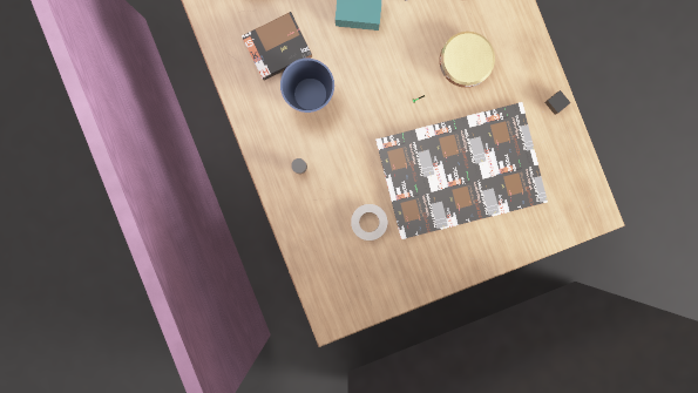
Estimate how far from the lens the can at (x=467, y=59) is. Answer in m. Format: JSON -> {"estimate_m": 1.48}
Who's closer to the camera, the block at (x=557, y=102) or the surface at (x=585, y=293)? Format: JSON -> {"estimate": "block at (x=557, y=102)"}
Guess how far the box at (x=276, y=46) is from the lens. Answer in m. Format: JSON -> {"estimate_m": 1.49}
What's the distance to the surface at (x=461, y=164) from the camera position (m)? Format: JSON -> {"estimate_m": 1.50}
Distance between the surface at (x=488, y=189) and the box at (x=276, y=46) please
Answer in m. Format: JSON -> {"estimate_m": 0.40}
